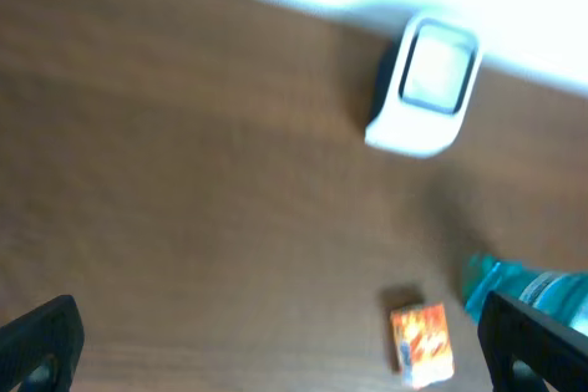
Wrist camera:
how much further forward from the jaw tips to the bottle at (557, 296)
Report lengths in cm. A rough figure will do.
Still 20 cm.

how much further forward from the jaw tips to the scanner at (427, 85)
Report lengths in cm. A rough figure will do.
Still 35 cm.

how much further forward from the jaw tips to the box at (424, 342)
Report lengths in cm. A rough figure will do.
Still 23 cm.

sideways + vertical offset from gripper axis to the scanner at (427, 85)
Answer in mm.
Move the gripper 149 mm right and 31 mm down.

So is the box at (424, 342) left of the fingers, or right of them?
Right.

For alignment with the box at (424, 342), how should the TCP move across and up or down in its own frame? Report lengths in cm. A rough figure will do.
To center the box at (424, 342) on the tool axis, the gripper moves 14 cm right and 27 cm down.

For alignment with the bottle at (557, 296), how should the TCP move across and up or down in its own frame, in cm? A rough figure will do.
The sideways and vertical offset from the gripper's axis to the bottle at (557, 296) is 25 cm right and 19 cm down.

